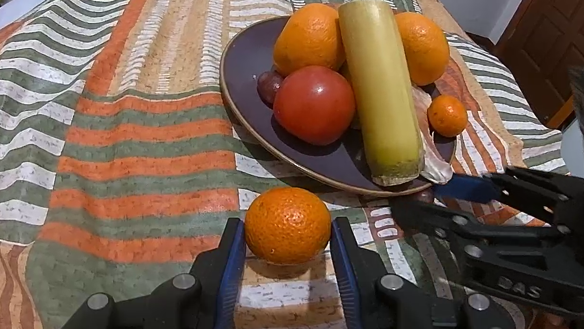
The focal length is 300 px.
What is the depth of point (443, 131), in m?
0.204
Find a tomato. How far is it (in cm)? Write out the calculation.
Position in the image: (314, 105)
Edge pixels: (280, 85), (350, 122)
Size in pixels = sqrt((350 - 280)^2 + (122 - 85)^2) = 79 px
Actual size ≈ 4.5 cm
Distance from the camera = focal length * actual size / size in pixels = 300 * 4.5 / 79 = 17.1 cm
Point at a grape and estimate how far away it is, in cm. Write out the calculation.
Position in the image: (269, 83)
Edge pixels: (261, 99), (273, 71)
Size in pixels = sqrt((273 - 261)^2 + (99 - 71)^2) = 30 px
Actual size ≈ 2.1 cm
Distance from the camera = focal length * actual size / size in pixels = 300 * 2.1 / 30 = 21.0 cm
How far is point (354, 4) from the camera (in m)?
0.157
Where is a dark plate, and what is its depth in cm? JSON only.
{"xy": [340, 165], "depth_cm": 17.5}
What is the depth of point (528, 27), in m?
1.386
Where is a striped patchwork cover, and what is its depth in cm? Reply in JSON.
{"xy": [79, 157], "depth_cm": 14.9}
